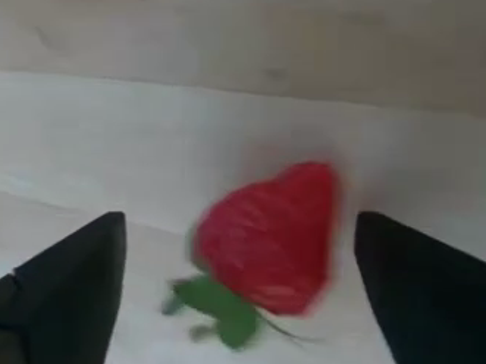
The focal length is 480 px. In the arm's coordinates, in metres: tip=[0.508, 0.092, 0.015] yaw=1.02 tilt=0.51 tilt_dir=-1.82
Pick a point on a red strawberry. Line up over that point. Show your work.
Red strawberry: at (263, 229)
Spot straight below the gripper: (244, 237)
Offset right in the picture ≈ 0.007 m
Offset up in the picture ≈ 0.009 m
Picture right, in the arm's axes = (cos(yaw), sin(yaw)) = (cos(1.02), sin(1.02)) = (0.523, 0.852)
Picture up, in the arm's axes = (-sin(yaw), cos(yaw)) = (-0.852, 0.523)
Move = offset right × picture right + offset up × picture up = 0.007 × (0.523, 0.852) + 0.009 × (-0.852, 0.523) = (-0.004, 0.011) m
New position = tip + move = (0.508, 0.092) + (-0.004, 0.011) = (0.504, 0.103) m
Distance to move = √((-0.004)² + 0.011²) = 0.012 m
Lined up before moving (within 0.02 m)? 0.012 < 0.02, so yes
